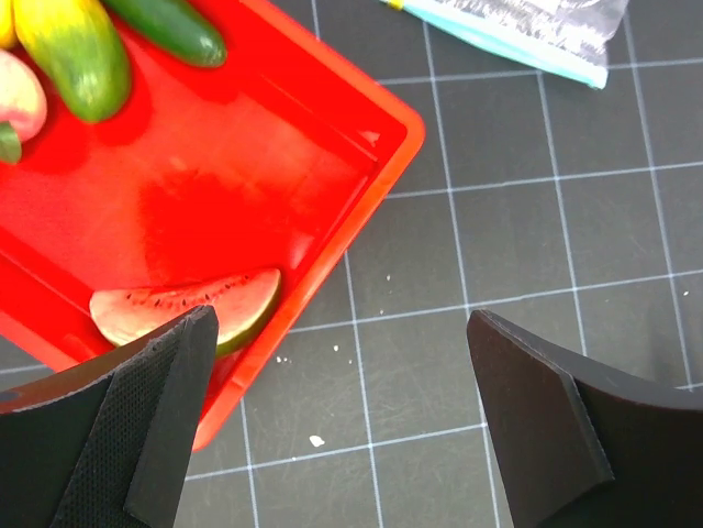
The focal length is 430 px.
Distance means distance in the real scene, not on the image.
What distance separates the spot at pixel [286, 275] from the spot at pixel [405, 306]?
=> 11.0cm
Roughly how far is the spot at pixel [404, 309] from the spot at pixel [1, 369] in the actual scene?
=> 33.6cm
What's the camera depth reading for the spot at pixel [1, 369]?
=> 34.5cm
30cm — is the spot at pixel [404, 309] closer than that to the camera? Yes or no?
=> no
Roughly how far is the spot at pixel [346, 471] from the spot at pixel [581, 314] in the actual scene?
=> 26.1cm
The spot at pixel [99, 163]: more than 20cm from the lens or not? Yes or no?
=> yes
